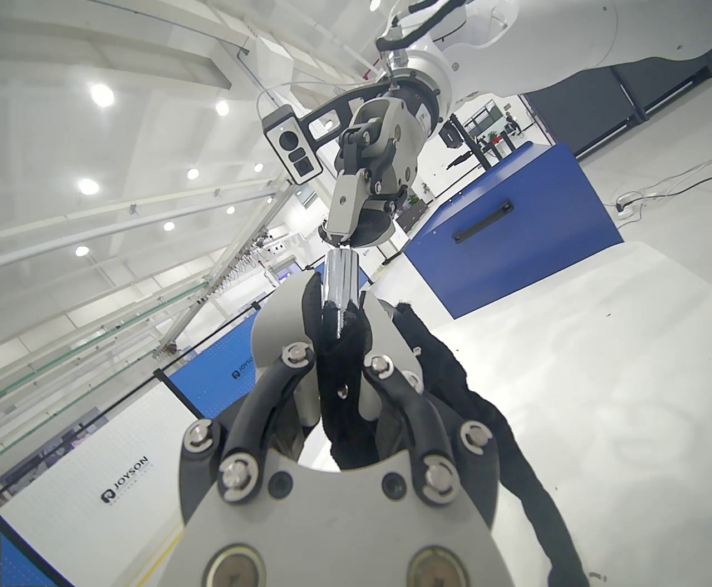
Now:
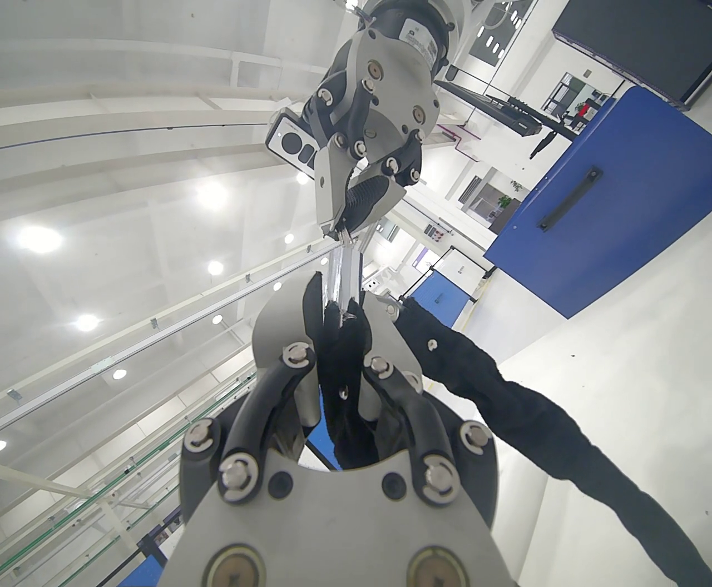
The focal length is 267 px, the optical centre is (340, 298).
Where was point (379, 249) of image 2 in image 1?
[293, 213]
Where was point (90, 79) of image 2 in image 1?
out of view
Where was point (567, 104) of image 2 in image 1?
[483, 128]
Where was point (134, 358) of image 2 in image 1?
out of view
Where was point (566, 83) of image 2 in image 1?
[488, 109]
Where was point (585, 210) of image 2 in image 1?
[491, 234]
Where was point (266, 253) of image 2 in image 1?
[161, 184]
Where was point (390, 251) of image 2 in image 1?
[304, 218]
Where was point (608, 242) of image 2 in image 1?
[499, 264]
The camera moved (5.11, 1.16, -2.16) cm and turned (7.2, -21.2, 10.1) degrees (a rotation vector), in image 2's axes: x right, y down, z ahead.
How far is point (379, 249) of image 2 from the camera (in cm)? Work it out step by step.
In image 1: (293, 213)
Lens distortion: small
With the camera's turn undone = (293, 213) rotated by (-7.2, 21.2, -10.1) degrees = (382, 250)
Parallax in x = 382 - 379 = 3 px, too small to triangulate
Estimated depth: about 698.6 cm
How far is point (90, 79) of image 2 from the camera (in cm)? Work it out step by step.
In image 1: out of view, so can't triangulate
Estimated depth: about 213.7 cm
